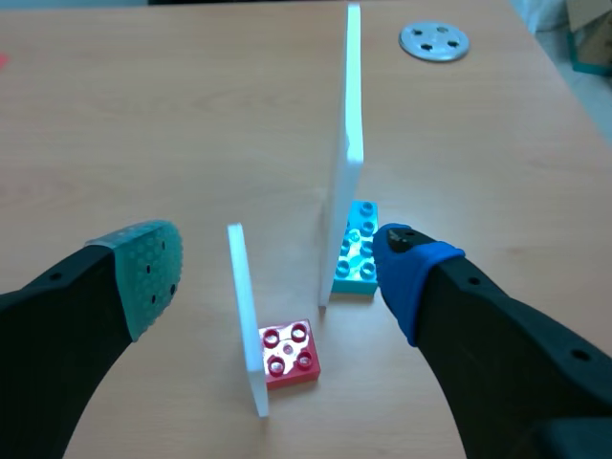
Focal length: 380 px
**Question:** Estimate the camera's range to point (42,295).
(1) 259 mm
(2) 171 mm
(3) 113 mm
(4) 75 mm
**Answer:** 4

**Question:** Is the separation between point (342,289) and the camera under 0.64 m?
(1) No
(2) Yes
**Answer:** 2

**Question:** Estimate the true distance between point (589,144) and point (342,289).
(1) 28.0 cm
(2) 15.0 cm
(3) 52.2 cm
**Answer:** 1

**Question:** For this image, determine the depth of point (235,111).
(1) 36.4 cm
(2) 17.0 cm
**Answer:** 1

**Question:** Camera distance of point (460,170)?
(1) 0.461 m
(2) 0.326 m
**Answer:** 2

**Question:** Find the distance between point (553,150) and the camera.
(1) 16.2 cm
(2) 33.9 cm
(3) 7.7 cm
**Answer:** 2

